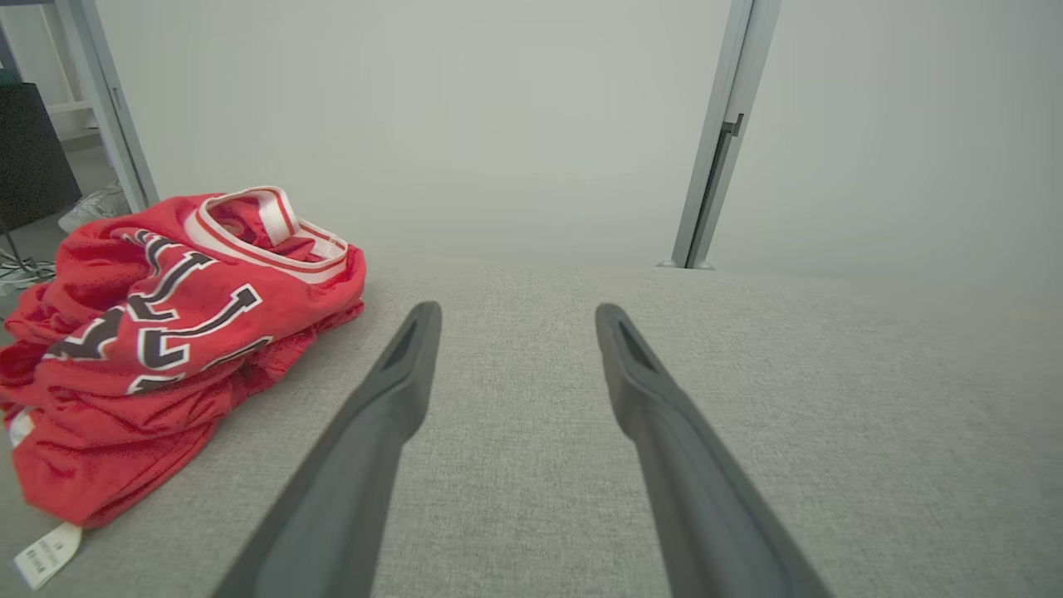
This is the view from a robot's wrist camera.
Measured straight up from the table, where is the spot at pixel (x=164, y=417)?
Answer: 33 mm
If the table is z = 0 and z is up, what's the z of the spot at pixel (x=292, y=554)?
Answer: 139 mm
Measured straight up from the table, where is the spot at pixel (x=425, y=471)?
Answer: 0 mm
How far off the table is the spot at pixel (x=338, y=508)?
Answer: 139 mm
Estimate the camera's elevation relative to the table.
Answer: 198 mm
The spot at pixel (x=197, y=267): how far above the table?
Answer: 93 mm
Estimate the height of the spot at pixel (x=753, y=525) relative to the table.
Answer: 141 mm
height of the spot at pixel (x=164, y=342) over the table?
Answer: 69 mm
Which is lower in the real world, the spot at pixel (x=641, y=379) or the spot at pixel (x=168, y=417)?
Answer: the spot at pixel (x=168, y=417)
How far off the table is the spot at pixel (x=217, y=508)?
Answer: 0 mm
